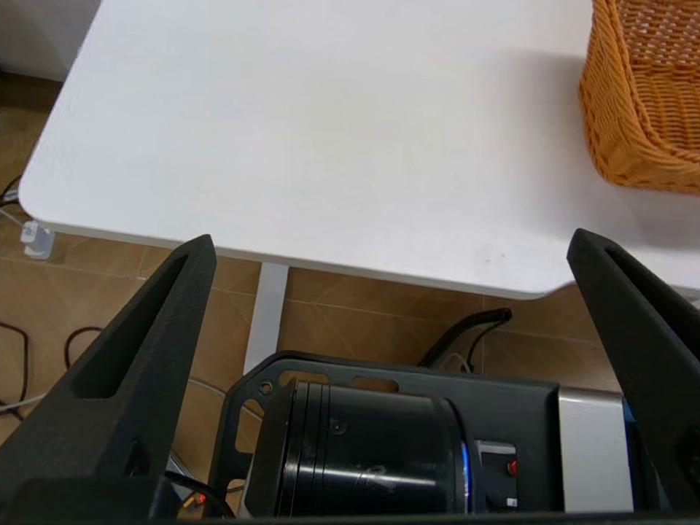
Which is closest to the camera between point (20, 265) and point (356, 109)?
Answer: point (356, 109)
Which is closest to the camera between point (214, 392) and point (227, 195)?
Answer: point (227, 195)
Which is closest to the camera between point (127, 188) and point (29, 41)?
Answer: point (127, 188)
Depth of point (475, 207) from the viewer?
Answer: 0.38 metres
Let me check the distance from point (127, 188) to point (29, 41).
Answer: 0.85 metres
